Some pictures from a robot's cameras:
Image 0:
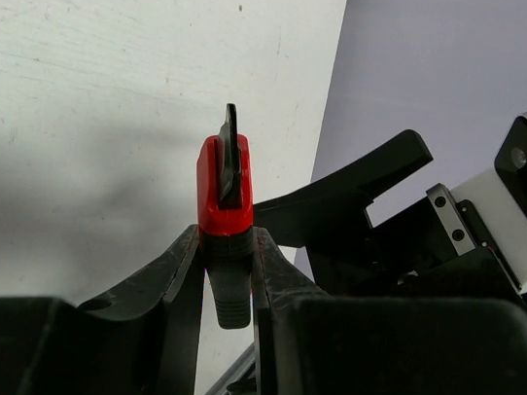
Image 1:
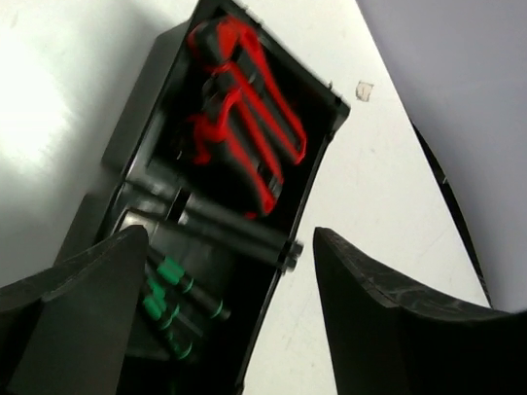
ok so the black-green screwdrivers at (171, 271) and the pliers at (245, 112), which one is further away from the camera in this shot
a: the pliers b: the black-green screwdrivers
b
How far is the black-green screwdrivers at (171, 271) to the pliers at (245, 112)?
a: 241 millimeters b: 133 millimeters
b
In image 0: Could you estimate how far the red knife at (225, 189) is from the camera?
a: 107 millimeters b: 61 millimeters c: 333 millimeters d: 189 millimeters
a
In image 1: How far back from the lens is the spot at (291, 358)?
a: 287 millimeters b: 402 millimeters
b
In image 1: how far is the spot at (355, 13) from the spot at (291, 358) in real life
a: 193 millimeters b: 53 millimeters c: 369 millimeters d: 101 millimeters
c
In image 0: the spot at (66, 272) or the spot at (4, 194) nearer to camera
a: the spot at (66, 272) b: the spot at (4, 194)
b
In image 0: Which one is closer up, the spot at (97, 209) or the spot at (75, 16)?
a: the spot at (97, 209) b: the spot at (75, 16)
b
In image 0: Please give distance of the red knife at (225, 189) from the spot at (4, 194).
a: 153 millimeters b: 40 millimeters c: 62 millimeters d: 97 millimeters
a
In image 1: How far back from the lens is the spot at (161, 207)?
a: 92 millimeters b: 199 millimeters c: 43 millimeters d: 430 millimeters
b
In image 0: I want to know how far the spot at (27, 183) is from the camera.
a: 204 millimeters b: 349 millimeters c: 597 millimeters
a
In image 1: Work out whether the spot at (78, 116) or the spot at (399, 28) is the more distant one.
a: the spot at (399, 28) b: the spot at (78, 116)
a
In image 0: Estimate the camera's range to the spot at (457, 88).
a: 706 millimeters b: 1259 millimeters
a
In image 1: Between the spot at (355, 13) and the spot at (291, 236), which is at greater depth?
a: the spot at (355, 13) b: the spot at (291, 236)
a
